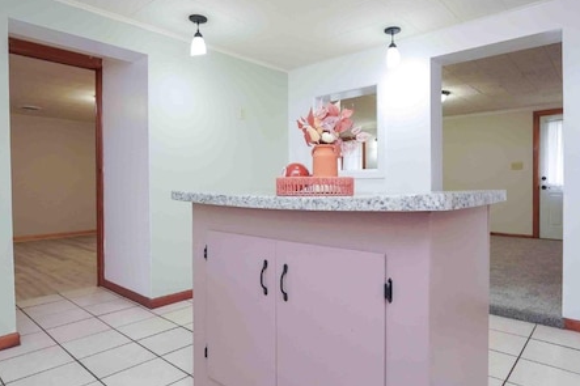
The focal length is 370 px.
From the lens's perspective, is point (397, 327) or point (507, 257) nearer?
point (397, 327)

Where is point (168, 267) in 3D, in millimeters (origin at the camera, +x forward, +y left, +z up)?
(3324, 1061, -666)

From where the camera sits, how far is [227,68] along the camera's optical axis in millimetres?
3775

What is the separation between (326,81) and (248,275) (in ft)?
9.87

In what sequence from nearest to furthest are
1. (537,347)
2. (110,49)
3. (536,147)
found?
(537,347)
(110,49)
(536,147)

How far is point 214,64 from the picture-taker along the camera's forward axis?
3.66 metres

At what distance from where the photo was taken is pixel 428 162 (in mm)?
3163

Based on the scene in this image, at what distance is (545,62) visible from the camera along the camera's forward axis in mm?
4023

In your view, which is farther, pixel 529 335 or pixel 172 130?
pixel 172 130

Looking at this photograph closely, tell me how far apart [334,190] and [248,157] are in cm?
273

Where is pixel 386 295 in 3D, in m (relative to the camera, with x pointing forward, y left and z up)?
(1.04, -0.29, -0.30)

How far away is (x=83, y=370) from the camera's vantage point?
211 cm

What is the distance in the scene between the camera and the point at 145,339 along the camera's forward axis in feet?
8.30

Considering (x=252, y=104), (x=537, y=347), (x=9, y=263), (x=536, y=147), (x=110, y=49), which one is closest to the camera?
(x=537, y=347)

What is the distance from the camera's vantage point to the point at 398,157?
335 centimetres

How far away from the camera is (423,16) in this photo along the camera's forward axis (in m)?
2.87

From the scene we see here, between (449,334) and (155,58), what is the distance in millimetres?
3140

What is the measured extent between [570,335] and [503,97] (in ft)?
14.5

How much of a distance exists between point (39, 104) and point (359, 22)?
593 cm

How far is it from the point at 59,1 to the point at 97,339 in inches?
93.2

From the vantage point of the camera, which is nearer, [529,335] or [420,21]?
[529,335]

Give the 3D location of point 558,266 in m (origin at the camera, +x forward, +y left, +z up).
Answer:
(4.06, -3.19, -0.87)

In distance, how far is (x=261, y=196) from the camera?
4.36 ft
